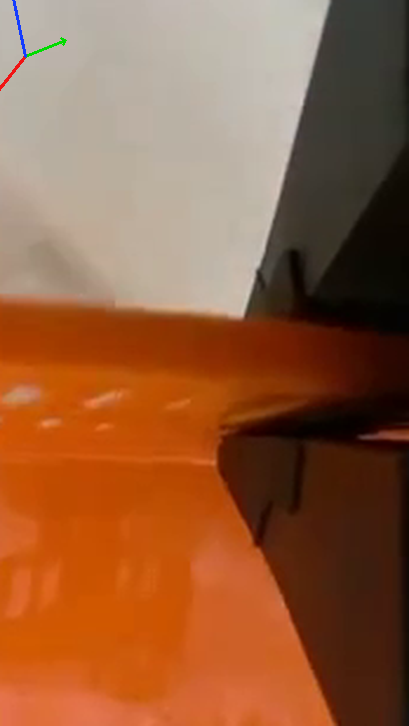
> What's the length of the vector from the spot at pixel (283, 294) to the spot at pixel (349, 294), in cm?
0.8 cm.
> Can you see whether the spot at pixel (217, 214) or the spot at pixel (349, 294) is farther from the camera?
The spot at pixel (217, 214).
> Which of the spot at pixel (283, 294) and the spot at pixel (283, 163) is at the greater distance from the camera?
The spot at pixel (283, 163).
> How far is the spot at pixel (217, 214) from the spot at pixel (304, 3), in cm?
5.9 cm.
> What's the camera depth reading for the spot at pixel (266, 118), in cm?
23.7 cm.
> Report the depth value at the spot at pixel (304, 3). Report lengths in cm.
23.5 cm.
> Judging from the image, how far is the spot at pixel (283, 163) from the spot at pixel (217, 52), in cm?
3.5 cm.
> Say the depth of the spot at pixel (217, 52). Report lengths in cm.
23.1 cm.
